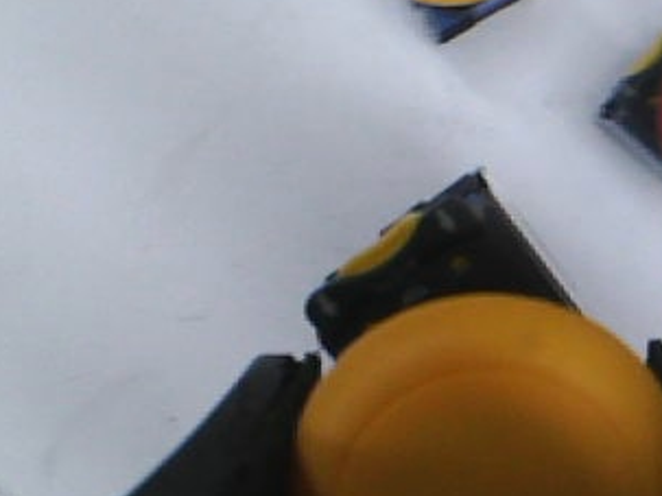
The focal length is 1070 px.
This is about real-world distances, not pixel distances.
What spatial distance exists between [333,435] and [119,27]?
186 millimetres

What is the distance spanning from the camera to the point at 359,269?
0.481 feet

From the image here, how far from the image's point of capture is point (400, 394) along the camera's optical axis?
0.329 feet

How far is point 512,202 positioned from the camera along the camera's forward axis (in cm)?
25.9

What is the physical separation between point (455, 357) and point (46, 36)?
196mm

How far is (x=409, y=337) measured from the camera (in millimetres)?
103

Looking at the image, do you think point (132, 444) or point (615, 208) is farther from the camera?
point (132, 444)

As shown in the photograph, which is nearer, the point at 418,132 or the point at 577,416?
the point at 577,416

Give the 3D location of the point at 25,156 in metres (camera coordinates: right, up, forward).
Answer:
(-0.073, 0.022, 0.273)

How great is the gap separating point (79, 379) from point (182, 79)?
77mm

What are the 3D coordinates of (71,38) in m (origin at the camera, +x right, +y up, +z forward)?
(-0.062, 0.051, 0.268)

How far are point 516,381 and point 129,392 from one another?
19.0 centimetres

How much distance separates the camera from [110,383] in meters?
0.276

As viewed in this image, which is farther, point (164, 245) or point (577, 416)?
point (164, 245)

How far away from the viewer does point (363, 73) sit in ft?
0.854

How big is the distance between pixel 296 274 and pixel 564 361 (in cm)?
17.1

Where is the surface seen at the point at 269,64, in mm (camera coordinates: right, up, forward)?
(-15, 44, 263)

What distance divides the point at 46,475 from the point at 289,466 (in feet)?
0.640

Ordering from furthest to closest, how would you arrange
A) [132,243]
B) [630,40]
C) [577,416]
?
[132,243] → [630,40] → [577,416]

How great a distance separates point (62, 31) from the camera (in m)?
0.268

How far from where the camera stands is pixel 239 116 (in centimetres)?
26.5

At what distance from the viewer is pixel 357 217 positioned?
0.264m

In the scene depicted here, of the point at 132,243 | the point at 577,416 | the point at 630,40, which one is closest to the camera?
the point at 577,416
